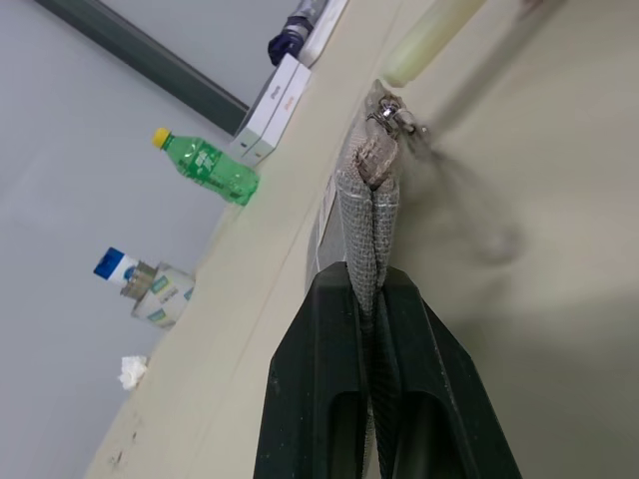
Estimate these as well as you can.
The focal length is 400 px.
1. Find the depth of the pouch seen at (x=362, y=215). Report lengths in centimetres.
7.3 centimetres
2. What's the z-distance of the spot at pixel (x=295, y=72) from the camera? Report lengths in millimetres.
629 millimetres
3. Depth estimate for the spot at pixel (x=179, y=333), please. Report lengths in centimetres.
51.9 centimetres
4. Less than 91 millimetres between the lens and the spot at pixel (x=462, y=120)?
No
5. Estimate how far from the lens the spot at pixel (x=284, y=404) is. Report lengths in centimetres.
6.0 centimetres
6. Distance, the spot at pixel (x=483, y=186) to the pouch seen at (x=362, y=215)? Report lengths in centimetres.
11.2 centimetres
